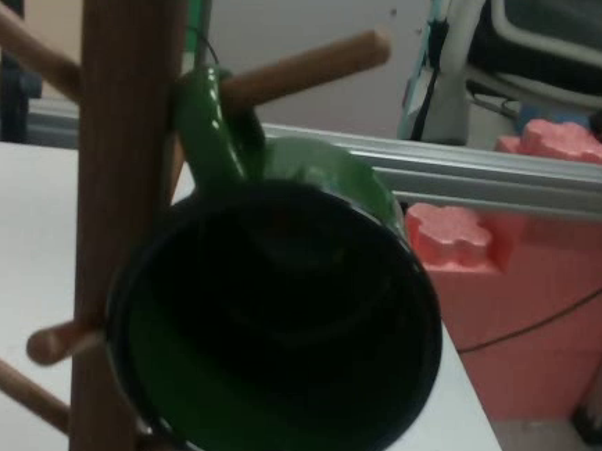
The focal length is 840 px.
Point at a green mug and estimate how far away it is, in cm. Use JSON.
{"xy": [276, 319], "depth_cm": 30.9}
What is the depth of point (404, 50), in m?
1.185
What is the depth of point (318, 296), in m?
0.312
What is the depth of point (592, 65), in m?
1.592
